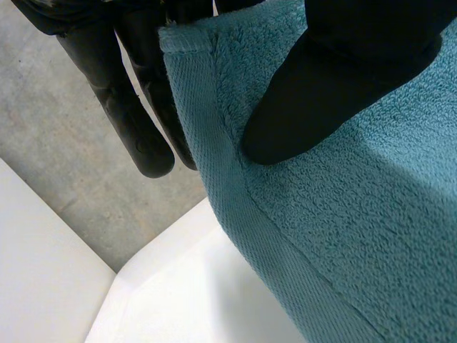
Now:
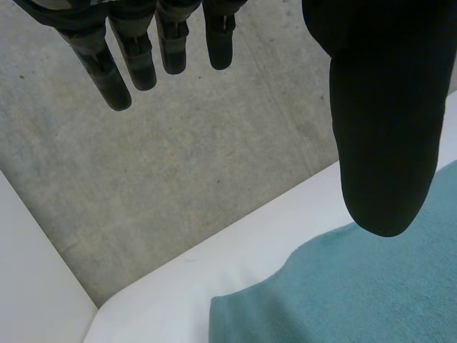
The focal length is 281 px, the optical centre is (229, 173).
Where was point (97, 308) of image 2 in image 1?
[115, 272]
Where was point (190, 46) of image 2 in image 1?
out of view
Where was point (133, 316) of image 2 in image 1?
[156, 273]
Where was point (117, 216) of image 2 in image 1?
[118, 157]
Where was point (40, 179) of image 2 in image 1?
[13, 123]
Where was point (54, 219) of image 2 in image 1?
[42, 172]
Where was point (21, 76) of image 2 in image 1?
out of view
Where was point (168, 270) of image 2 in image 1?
[193, 216]
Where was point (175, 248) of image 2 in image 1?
[198, 189]
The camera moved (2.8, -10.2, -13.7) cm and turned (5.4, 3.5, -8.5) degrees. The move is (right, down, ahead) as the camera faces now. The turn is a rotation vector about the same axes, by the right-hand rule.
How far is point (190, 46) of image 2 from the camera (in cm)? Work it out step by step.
Match in image 1: out of view, so can't triangulate
Estimated depth ~ 58.5 cm
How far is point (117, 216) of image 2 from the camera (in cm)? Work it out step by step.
Match in image 1: (118, 157)
Lens distortion: small
Without the rotation = (118, 157) rotated by (-5.4, -3.5, 8.5) degrees = (100, 165)
Parallax in y = 165 - 216 = -51 px
Pixels from centre = 165 - 173 = -8 px
Depth = (focal length * move down - pixels from centre * move ahead) / parallax = (281 * (-10.2) - (-8) * (-13.7)) / (-51) = (-2866.2 - 109.6) / (-51) = -2975.8 / (-51) = 58.3 cm
